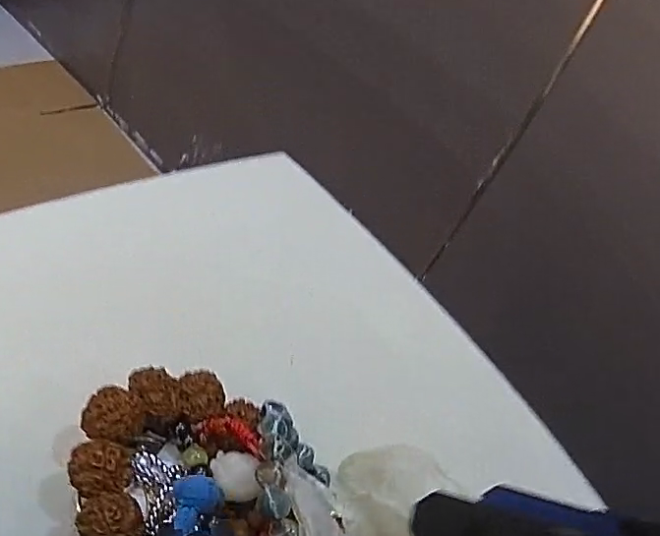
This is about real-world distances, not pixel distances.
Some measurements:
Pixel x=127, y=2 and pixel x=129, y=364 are 40.7 inches apart.
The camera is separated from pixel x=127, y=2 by 41.0 inches.
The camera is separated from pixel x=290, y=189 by 13.7 inches.
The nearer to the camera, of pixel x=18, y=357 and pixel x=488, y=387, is pixel x=18, y=357.
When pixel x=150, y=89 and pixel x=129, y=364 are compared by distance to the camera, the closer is pixel x=129, y=364.
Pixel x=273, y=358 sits 9.9 inches from the camera.
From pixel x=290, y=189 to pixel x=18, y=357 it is 7.5 inches.
